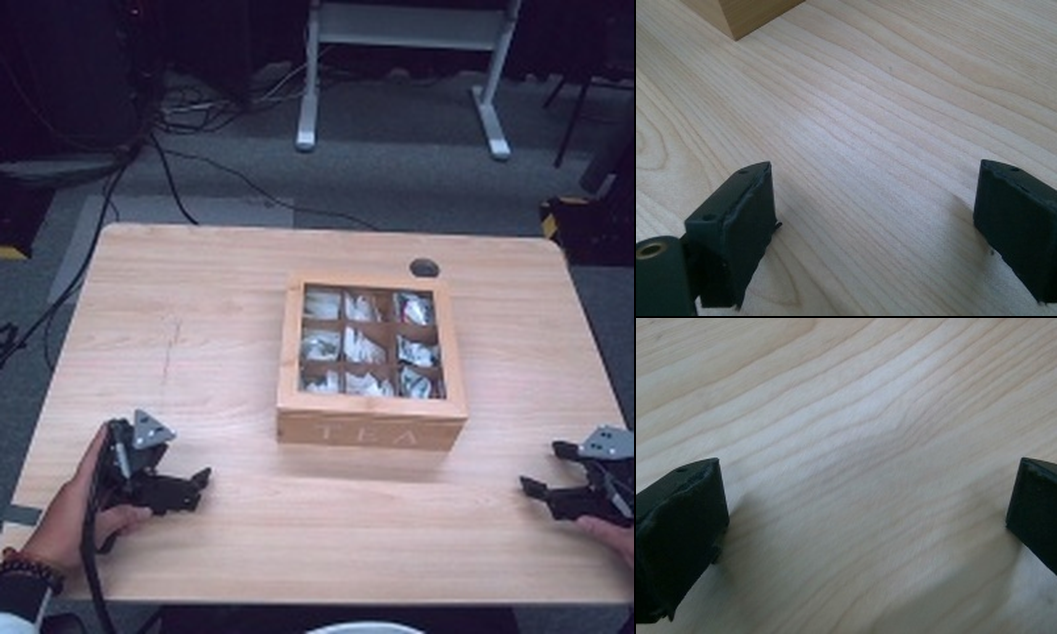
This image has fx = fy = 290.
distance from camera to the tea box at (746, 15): 5.8 inches
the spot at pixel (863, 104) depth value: 5.1 inches
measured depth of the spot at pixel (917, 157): 4.6 inches
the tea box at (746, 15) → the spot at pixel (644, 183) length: 3.7 inches
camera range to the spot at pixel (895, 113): 5.0 inches
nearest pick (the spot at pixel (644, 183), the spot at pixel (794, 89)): the spot at pixel (644, 183)
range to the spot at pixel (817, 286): 3.6 inches
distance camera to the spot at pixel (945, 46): 5.8 inches
